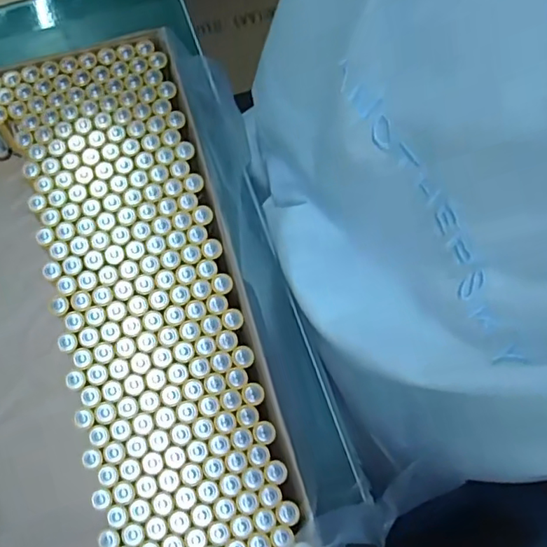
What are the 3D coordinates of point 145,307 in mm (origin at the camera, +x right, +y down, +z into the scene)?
(-85, 23, 337)

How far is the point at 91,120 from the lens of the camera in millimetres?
369

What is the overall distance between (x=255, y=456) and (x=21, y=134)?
0.880ft

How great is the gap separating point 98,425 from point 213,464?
7.4 centimetres

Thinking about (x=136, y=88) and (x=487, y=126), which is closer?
(x=487, y=126)

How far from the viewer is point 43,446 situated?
0.350 metres

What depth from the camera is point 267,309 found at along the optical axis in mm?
369

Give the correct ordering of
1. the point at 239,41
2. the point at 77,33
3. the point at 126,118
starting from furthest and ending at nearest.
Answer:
the point at 239,41 → the point at 77,33 → the point at 126,118

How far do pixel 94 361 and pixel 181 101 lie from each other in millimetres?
192

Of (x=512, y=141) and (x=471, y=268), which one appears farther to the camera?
(x=471, y=268)

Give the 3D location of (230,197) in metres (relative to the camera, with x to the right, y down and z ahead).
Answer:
(-0.033, -0.049, 0.368)

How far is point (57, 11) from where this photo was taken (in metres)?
0.446

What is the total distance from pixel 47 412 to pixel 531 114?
328 mm

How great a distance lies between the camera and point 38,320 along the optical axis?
14.67 inches

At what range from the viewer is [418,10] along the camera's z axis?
24.9 cm

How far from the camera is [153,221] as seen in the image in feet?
1.166

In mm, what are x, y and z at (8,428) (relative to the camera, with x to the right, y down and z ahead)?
(-189, 110, 347)

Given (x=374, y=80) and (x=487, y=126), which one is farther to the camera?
(x=374, y=80)

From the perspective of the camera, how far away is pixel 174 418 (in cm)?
32.0

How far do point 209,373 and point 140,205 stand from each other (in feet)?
0.401

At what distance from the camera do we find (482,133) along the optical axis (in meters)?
0.234

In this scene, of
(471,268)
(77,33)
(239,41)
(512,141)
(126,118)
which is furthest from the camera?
(239,41)

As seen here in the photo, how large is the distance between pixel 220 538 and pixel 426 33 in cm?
27.9
